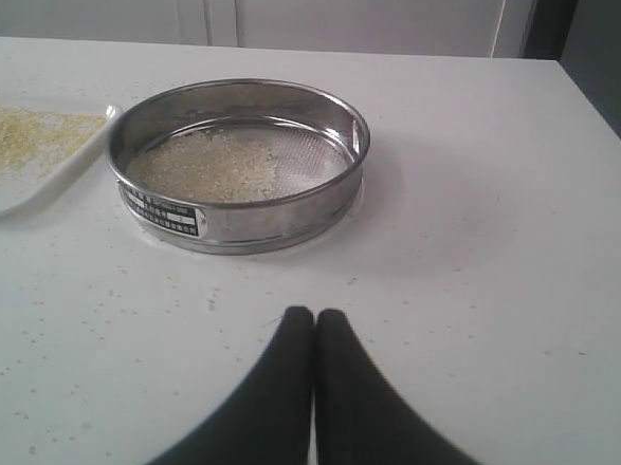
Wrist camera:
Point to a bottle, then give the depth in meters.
This photo doesn't show any bottle.
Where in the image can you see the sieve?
(284, 218)
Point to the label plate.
(165, 211)
